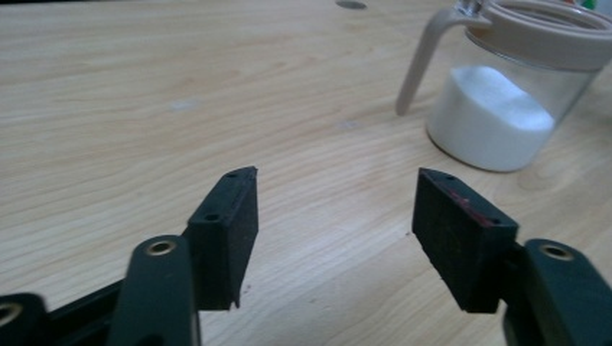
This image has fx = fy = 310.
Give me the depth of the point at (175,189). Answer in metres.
0.178 metres.
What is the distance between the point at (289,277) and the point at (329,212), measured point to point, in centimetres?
4.6 centimetres.
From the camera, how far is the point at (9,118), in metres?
0.209 metres.
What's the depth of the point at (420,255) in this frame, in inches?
6.3 inches.
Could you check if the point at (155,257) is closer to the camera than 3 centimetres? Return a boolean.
False
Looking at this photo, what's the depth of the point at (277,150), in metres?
0.212 metres.
